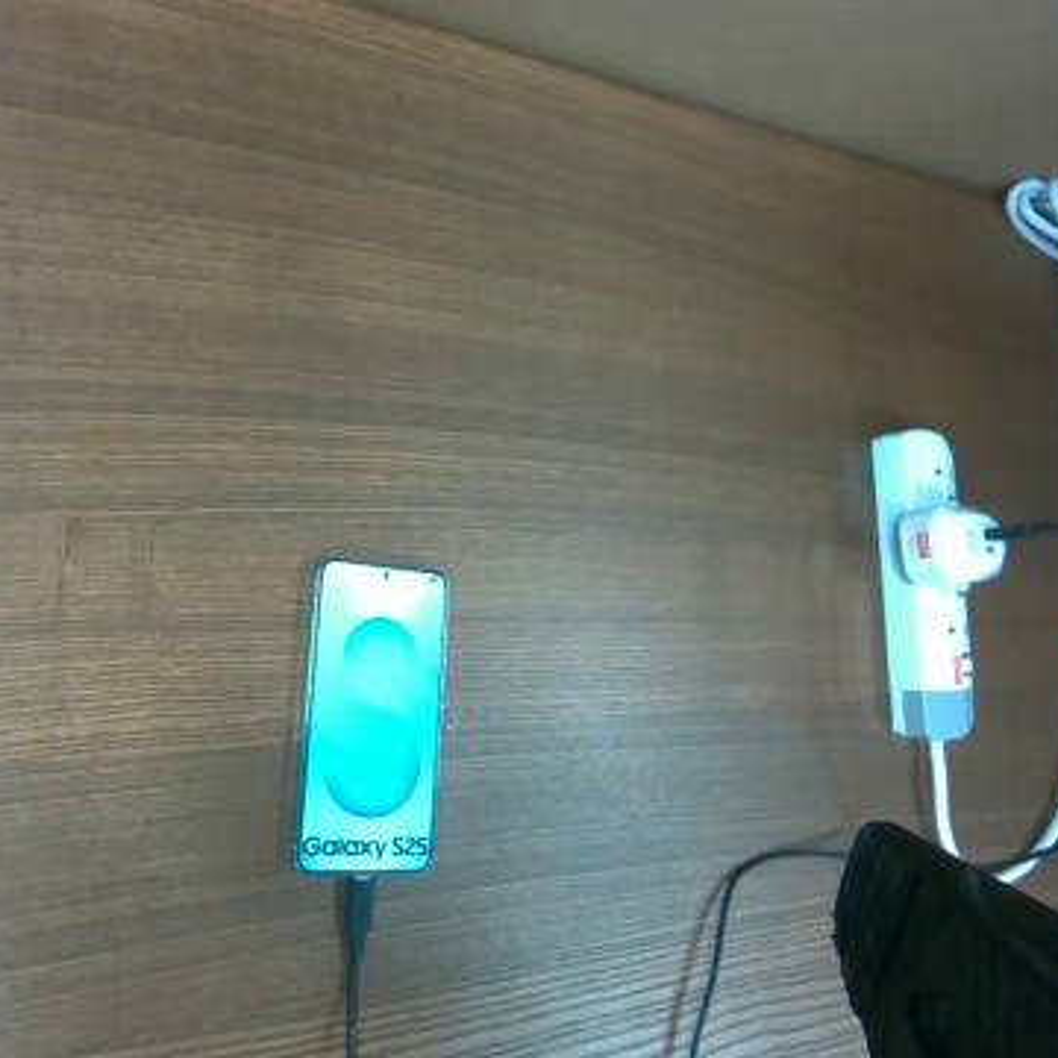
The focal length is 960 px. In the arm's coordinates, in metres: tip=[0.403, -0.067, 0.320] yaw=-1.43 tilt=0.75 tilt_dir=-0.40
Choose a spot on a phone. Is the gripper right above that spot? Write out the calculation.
Phone: pixel (380, 606)
Where the gripper would land: (38, 730)
Gap right in the picture ≈ 0.153 m
Gap up in the picture ≈ 0.057 m
Picture right, in the arm's axes = (cos(yaw), sin(yaw)) = (cos(-1.43), sin(-1.43)) = (0.140, -0.990)
Picture up, in the arm's axes = (-sin(yaw), cos(yaw)) = (0.990, 0.140)
Move = gap right × picture right + gap up × picture up = 0.153 × (0.140, -0.990) + 0.057 × (0.990, 0.140) = (0.078, -0.143) m
Goal = tip + move = (0.403, -0.067) + (0.078, -0.143) = (0.481, -0.210) m
Distance to move = √(0.078² + (-0.143)²) = 0.163 m
Lined up (within 0.02 m)? 0.163 ≥ 0.02, so no
